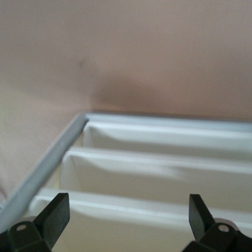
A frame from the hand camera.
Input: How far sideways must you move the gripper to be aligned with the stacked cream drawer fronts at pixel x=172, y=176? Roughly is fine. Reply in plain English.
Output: Taken left-right from the claw, the stacked cream drawer fronts at pixel x=172, y=176 is located 5 cm to the right.
